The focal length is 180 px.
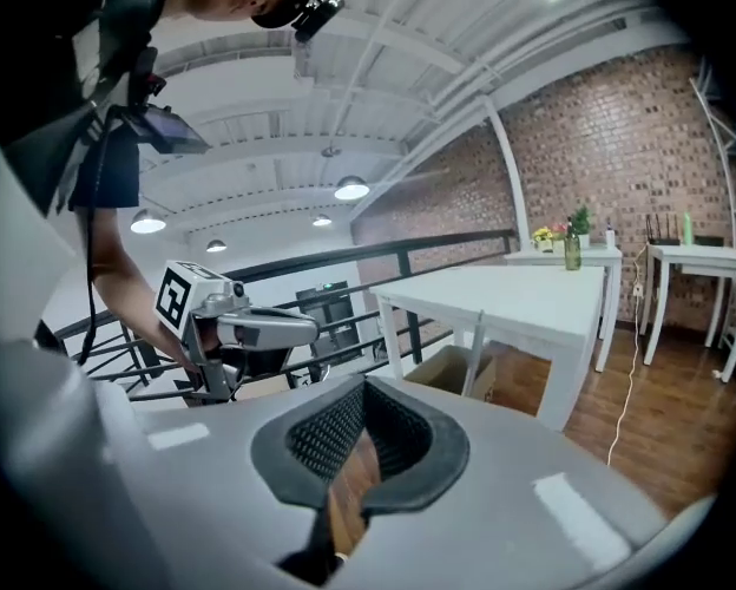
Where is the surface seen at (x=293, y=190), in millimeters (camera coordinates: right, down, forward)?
(-1727, -2394, 3567)

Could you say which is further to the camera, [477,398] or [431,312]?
[477,398]

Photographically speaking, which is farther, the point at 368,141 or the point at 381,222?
the point at 381,222

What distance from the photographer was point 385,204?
367.2 centimetres

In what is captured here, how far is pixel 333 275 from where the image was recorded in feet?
19.573

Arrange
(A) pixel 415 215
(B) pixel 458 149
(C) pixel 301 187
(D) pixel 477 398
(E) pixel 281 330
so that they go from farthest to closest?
1. (C) pixel 301 187
2. (A) pixel 415 215
3. (B) pixel 458 149
4. (D) pixel 477 398
5. (E) pixel 281 330

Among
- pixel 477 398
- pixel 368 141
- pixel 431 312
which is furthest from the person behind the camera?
pixel 368 141

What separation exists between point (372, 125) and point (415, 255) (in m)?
2.265

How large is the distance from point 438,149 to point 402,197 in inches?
45.18

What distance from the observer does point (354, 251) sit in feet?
3.083

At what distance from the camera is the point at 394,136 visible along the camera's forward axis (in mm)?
2317

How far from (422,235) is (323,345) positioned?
5209mm

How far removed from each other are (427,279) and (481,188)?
183.3cm

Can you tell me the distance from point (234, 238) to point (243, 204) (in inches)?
66.41

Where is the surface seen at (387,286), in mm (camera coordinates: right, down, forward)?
(92, -42, 835)

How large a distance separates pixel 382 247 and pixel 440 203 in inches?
77.73

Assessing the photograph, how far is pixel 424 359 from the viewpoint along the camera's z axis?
1.208 m

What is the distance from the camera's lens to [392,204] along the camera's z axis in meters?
3.441

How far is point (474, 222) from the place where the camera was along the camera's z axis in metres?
1.950

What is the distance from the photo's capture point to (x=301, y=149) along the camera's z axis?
194.6 cm

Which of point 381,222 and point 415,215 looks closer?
point 415,215

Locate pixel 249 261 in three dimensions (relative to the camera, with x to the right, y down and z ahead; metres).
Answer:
(-3.502, -0.975, 4.657)

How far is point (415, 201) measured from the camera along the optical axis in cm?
278.7
